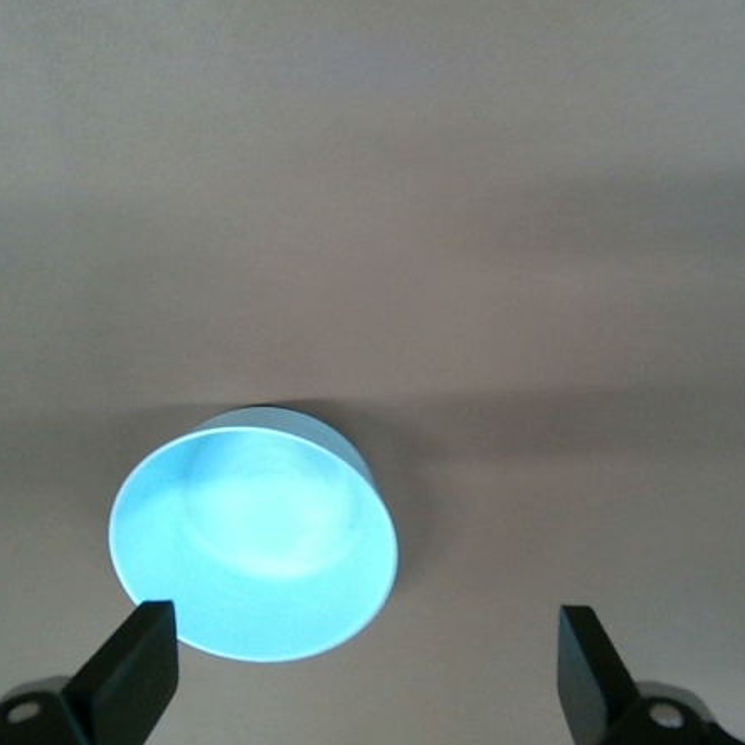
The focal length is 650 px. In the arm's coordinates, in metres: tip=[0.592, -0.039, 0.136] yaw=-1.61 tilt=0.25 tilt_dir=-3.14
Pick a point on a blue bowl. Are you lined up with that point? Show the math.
Blue bowl: at (254, 549)
Where the gripper would land: (384, 403)
Gap right in the picture: about -0.066 m
Gap up in the picture: about -0.077 m
Picture right, in the arm's axes = (cos(yaw), sin(yaw)) = (cos(-1.61), sin(-1.61)) = (-0.039, -0.999)
Picture up, in the arm's axes = (-sin(yaw), cos(yaw)) = (0.999, -0.039)
Move = gap right * picture right + gap up * picture up = -0.066 * (-0.039, -0.999) + (-0.077) * (0.999, -0.039) = (-0.074, 0.069) m
Goal = tip + move = (0.592, -0.039) + (-0.074, 0.069) = (0.518, 0.030) m
Length of the move = sqrt((-0.074)^2 + 0.069^2) = 0.101 m
Lined up (within 0.02 m)? 0.101 >= 0.02, so no
